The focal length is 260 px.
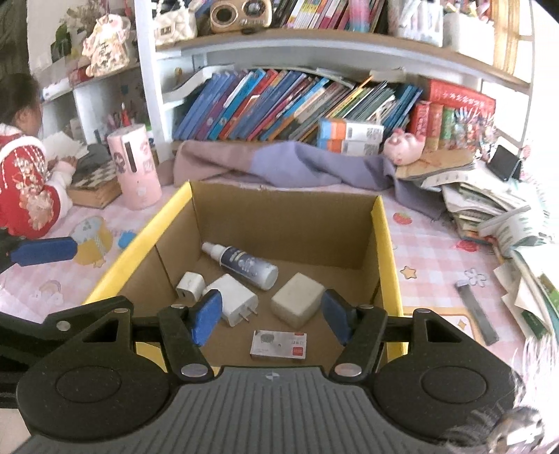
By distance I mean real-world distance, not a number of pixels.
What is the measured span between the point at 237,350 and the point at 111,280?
14.7 centimetres

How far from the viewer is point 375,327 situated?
0.078 meters

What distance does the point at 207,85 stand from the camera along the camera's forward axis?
589 mm

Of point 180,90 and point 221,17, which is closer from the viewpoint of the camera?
point 221,17

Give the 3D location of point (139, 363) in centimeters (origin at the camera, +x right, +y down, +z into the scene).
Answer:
(-3.3, 3.3, 5.3)

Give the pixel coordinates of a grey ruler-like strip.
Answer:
[477, 311]

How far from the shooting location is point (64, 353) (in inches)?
1.91

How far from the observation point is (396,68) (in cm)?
57.1

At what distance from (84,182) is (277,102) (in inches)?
20.48

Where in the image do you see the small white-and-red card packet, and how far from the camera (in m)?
(278, 345), 0.249 m

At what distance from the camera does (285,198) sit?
301 millimetres

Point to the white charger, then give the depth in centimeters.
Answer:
(234, 302), 27.9 centimeters

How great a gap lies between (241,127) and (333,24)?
353 millimetres

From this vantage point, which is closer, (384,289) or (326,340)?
(384,289)

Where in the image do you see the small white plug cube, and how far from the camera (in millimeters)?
(190, 285), 300 millimeters

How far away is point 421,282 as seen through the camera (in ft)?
1.048

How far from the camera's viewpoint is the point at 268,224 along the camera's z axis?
329 mm

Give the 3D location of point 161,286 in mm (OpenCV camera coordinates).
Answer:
(-126, 62, 280)

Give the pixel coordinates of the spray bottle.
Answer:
(245, 265)

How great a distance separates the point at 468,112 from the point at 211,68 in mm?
662

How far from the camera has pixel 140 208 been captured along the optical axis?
490 millimetres

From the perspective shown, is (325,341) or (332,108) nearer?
(325,341)

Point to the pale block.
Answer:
(297, 304)
